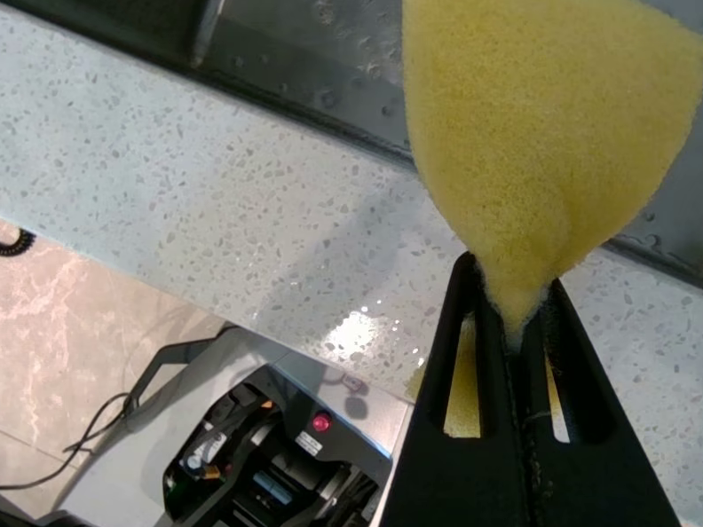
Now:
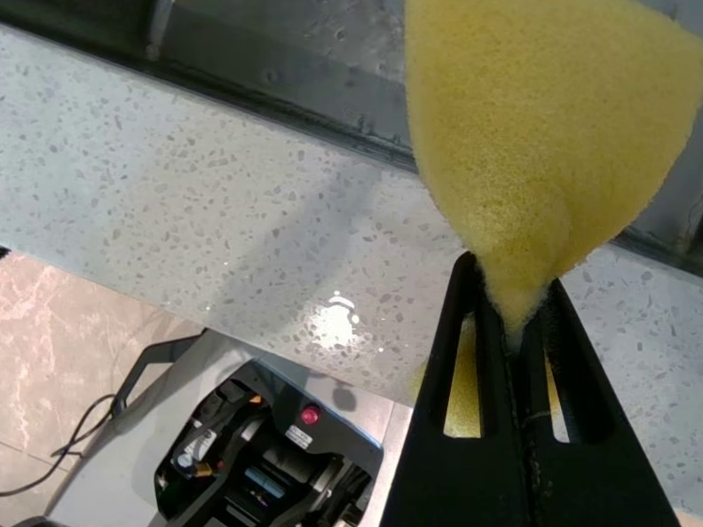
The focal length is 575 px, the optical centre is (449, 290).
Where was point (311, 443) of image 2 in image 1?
[320, 450]
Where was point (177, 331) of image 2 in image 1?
[191, 333]
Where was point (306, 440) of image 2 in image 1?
[316, 447]
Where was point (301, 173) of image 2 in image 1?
[354, 187]
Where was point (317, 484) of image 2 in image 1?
[324, 492]
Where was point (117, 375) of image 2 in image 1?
[129, 374]
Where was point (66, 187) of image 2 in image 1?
[125, 191]
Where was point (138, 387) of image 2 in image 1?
[151, 387]
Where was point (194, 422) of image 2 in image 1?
[205, 424]
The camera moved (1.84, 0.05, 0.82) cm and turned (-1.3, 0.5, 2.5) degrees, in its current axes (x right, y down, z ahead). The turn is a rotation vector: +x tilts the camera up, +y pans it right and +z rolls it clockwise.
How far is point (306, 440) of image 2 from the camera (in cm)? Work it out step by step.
Match in image 1: (316, 447)
Lens distortion: small
Corrected for the turn = (316, 447) rotated by (1.3, -0.5, -2.5) degrees = (318, 439)
Disparity in x = 318 − 306 = 12 px
Pixels from centre = 318 − 449 = -131 px
Depth = (focal length × move right − pixels from centre × move ahead) ÷ disparity = (575 × 1.84 − (-131) × 0.82) ÷ 12 = (1058 − (-107.42)) ÷ 12 = 1165.42 ÷ 12 = 97.1 cm
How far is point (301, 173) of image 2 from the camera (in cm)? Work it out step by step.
Match in image 1: (354, 187)
Lens distortion: small
Corrected for the turn = (354, 187) rotated by (1.3, -0.5, -2.5) degrees = (344, 178)
Disparity in x = 344 − 301 = 43 px
Pixels from centre = 344 − 449 = -105 px
Depth = (focal length × move right − pixels from centre × move ahead) ÷ disparity = (575 × 1.84 − (-105) × 0.82) ÷ 43 = (1058 − (-86.1)) ÷ 43 = 1144.1 ÷ 43 = 26.6 cm
